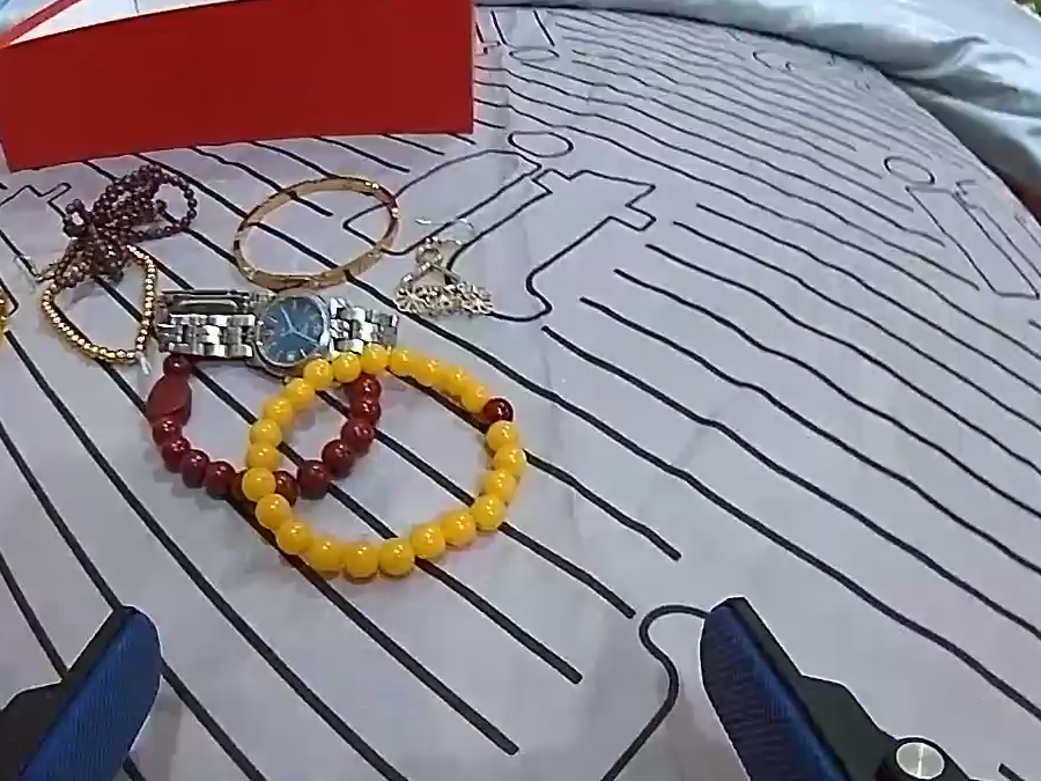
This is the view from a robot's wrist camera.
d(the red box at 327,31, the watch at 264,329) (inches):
5.5
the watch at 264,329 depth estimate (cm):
18.9
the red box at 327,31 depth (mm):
248
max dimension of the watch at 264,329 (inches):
2.6
